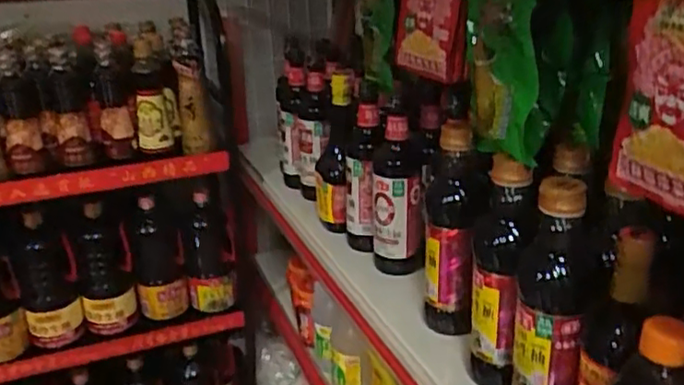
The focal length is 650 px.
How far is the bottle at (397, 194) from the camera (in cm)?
94.7
